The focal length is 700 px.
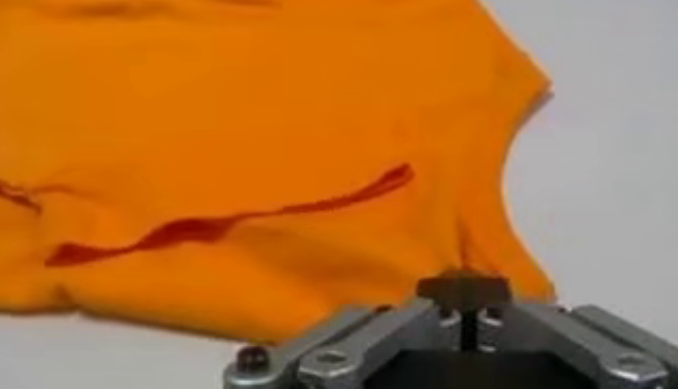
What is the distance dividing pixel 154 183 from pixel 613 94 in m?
0.235

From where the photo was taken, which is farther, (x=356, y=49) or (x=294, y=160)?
(x=356, y=49)

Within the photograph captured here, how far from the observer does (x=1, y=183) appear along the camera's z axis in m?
0.350

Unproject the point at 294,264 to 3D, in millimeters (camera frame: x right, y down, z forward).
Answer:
(-17, 27, 284)

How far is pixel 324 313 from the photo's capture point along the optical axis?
26.2 cm

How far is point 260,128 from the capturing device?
1.199 feet

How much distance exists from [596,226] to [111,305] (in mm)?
194

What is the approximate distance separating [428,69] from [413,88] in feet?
0.071

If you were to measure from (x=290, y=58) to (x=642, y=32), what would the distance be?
0.214 metres

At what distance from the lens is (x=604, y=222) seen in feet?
0.932

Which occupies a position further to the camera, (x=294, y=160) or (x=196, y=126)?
(x=196, y=126)

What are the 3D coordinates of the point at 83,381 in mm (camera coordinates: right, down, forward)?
(-88, 64, 263)

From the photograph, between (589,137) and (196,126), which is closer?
(589,137)

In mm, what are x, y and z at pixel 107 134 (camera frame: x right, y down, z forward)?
(-120, -32, 381)

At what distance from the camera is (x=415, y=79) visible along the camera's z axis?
1.258ft

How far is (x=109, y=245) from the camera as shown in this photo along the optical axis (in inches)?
11.94

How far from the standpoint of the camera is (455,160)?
0.321 meters

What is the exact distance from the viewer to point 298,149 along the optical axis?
34.8cm

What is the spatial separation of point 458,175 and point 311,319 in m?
0.098

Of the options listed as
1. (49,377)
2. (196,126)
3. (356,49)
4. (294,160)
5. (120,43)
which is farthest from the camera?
(120,43)

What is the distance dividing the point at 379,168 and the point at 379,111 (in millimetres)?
50

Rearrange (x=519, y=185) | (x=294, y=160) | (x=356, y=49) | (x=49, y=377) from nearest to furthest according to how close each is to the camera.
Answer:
(x=49, y=377) → (x=519, y=185) → (x=294, y=160) → (x=356, y=49)

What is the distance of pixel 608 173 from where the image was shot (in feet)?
1.007
